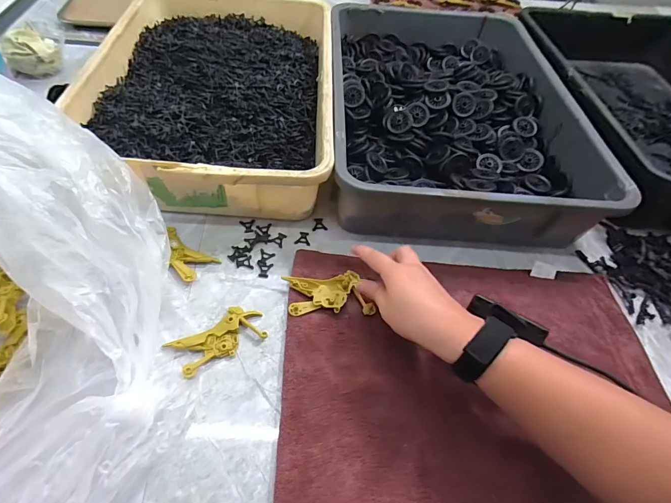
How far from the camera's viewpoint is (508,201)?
45.2 cm

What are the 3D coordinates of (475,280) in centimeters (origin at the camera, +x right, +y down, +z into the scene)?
(17.0, 3.6, 48.4)

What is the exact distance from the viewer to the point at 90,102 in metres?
0.502

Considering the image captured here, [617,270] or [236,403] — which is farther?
[617,270]

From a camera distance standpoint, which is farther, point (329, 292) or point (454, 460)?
point (329, 292)

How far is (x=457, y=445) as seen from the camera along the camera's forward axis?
0.375 metres

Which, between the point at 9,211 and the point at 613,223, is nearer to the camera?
the point at 9,211

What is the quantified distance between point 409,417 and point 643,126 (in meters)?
0.701

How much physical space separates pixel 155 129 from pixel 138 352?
0.963 ft

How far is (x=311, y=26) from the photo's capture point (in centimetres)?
74.8

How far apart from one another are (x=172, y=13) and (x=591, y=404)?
86.1 cm

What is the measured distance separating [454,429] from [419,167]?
33.7cm

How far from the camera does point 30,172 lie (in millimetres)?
309

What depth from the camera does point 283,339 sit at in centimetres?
41.0

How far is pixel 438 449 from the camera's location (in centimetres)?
36.8

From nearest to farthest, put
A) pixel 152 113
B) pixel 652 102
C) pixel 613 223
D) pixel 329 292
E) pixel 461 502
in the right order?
pixel 461 502, pixel 329 292, pixel 152 113, pixel 613 223, pixel 652 102

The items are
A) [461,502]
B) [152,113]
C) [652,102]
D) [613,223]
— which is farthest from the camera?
[652,102]

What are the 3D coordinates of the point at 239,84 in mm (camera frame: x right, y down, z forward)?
(-153, -264, 581)

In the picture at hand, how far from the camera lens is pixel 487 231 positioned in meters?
0.518

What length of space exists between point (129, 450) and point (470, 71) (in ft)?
2.308

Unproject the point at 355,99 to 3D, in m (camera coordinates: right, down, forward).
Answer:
(0.030, -0.244, 0.610)

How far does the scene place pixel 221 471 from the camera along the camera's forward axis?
0.328m

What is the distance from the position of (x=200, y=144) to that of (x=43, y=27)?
1.930ft
